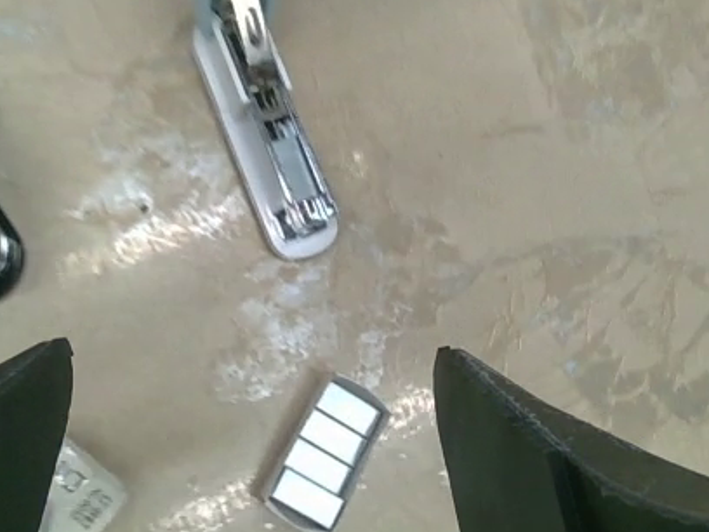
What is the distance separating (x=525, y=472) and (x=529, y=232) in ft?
0.78

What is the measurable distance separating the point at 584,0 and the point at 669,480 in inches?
12.77

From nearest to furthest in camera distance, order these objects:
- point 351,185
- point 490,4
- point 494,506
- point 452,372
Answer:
1. point 494,506
2. point 452,372
3. point 351,185
4. point 490,4

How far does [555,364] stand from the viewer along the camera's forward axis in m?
0.32

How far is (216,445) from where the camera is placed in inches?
10.21

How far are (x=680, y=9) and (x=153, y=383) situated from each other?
33.3 centimetres

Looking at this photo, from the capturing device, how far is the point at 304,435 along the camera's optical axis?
26.6 centimetres

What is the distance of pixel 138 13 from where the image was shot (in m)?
0.27

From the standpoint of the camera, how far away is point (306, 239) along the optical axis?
0.28 meters

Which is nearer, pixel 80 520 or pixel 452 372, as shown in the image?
pixel 452 372

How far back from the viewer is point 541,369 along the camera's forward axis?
31.5cm

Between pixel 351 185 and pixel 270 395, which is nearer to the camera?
pixel 270 395

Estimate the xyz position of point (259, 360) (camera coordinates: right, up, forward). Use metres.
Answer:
(-0.038, -0.038, 0.270)

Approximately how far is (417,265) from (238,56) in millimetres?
116

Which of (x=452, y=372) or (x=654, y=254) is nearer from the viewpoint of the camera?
(x=452, y=372)

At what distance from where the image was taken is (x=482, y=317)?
0.31 meters

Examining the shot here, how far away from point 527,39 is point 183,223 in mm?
193

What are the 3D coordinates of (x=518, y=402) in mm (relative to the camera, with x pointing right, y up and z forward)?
(26, -22, 111)

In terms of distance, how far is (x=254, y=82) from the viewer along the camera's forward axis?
0.838 ft

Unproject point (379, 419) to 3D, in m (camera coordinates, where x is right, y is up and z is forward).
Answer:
(0.010, -0.063, 0.280)

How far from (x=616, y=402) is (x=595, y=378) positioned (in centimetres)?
1.6

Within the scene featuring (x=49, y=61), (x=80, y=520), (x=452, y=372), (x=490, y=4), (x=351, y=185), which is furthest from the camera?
(x=490, y=4)

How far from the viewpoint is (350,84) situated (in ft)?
0.98
